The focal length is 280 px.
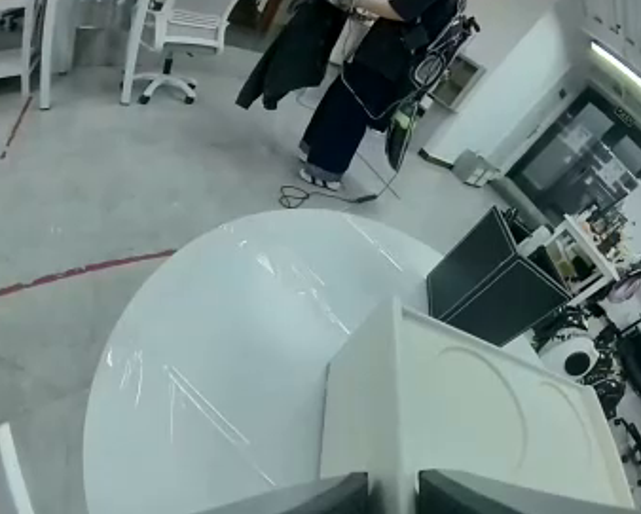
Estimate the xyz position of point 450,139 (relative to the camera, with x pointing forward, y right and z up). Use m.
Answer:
(3.477, 1.579, 1.588)

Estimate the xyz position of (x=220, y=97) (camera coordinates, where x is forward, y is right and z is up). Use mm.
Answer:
(2287, -811, 1275)

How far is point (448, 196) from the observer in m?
3.019

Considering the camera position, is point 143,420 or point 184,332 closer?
point 143,420

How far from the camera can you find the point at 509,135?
3996 mm

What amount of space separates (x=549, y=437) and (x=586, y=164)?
235.64 inches

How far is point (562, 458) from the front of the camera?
104 millimetres

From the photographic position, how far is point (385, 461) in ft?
0.297

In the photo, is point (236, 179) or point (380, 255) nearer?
point (380, 255)

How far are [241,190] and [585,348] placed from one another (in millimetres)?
2192

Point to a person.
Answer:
(387, 61)

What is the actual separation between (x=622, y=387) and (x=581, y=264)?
2.084 m

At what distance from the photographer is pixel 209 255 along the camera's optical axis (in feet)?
0.783

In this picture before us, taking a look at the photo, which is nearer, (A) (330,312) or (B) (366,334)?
(B) (366,334)

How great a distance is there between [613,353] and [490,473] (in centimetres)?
238.8

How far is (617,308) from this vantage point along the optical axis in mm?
3225

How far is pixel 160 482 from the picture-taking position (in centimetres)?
11.9

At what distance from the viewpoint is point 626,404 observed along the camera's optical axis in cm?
165.1
